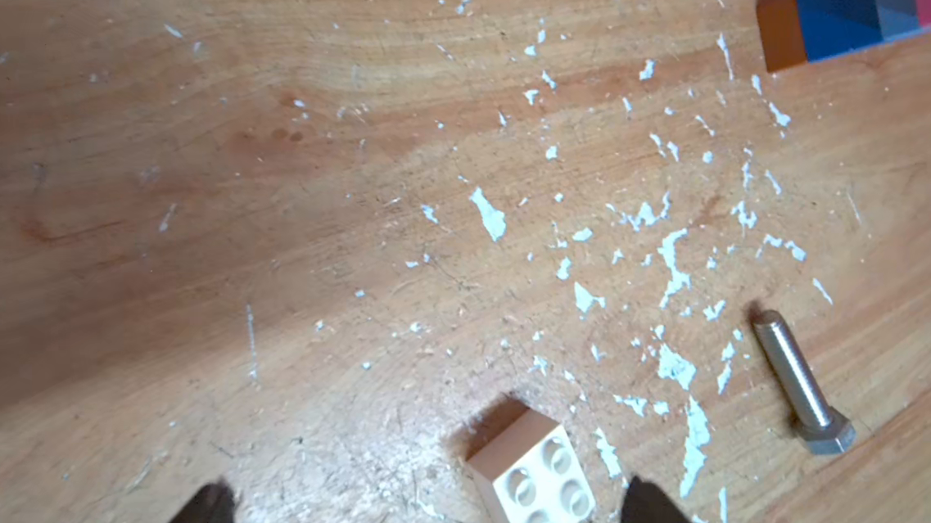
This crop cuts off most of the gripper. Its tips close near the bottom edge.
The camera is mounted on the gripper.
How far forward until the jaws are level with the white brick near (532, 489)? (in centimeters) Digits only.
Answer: 6.0
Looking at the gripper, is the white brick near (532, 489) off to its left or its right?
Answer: right
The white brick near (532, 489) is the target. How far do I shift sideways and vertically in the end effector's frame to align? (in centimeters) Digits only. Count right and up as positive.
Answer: 3.7, -7.6
